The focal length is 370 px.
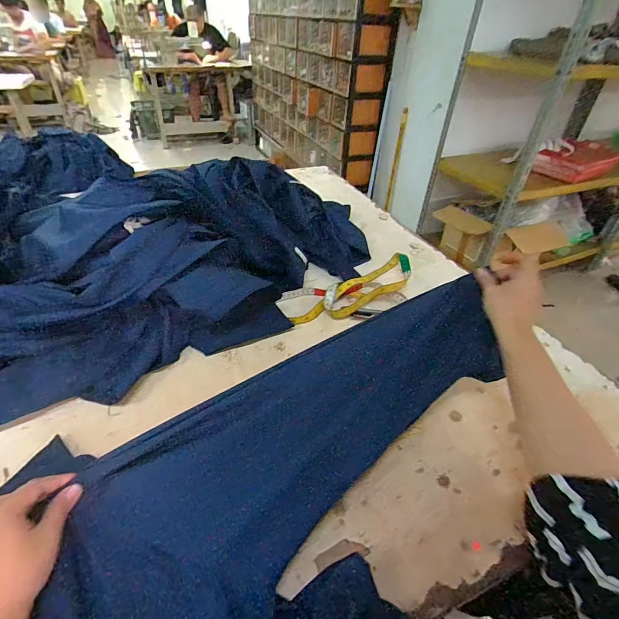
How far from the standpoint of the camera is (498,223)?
163.8cm

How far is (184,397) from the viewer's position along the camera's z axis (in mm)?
524

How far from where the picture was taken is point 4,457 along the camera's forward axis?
0.447 meters

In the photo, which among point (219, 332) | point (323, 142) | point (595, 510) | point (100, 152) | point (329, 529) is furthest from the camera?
point (323, 142)

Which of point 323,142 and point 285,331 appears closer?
point 285,331

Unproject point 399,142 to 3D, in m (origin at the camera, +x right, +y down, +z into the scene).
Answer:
(0.508, -0.941, 2.068)

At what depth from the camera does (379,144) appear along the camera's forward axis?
224.7 cm

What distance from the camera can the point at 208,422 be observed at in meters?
0.425

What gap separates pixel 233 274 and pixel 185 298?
0.293 feet

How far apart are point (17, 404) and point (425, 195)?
6.344ft

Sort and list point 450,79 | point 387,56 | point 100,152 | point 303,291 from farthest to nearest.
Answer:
point 387,56 → point 450,79 → point 100,152 → point 303,291

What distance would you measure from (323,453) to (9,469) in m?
0.374

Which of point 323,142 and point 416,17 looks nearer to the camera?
point 416,17

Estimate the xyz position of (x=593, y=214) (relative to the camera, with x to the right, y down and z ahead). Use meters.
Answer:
(1.752, -0.588, 2.261)

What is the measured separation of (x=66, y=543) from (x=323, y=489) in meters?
0.252

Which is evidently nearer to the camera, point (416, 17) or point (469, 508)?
point (469, 508)

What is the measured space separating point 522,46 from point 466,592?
1974mm

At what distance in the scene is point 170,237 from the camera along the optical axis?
613mm

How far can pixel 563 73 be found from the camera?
127.0cm

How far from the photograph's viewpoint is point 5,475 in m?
0.432

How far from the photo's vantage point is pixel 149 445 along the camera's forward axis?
40.4 centimetres

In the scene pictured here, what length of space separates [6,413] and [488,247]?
178.3 cm

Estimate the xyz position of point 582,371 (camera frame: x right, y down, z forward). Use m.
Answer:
(0.427, 0.097, 0.572)
